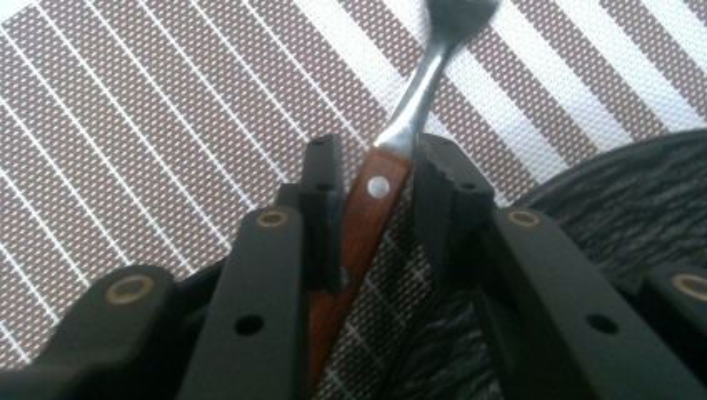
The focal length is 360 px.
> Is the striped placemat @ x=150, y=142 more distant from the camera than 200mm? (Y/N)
N
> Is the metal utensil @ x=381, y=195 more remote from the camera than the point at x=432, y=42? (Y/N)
N
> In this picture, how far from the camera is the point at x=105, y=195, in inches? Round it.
The z-distance from the camera to the point at x=105, y=195 is 4in.
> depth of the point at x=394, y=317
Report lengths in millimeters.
The camera sees the point at x=394, y=317 at a depth of 107mm.
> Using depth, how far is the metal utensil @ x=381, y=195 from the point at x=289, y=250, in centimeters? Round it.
Measured in 3D, the distance from the metal utensil @ x=381, y=195 to the point at x=289, y=250 is 3cm.
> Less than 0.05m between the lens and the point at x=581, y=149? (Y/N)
N
